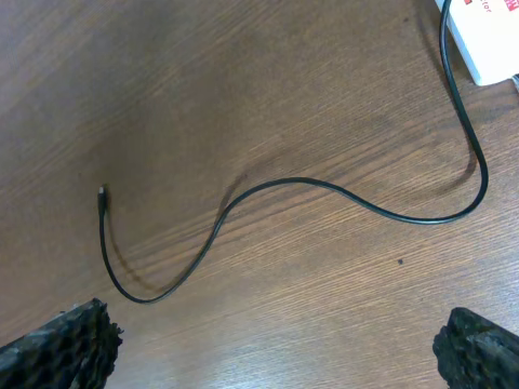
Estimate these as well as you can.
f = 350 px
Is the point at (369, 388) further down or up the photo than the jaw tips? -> Down.
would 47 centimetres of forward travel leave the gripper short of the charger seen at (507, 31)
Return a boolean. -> False
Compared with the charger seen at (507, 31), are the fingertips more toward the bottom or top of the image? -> Bottom.
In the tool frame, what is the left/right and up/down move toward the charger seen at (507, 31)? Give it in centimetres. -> Right by 15.7 centimetres, up by 7.3 centimetres.
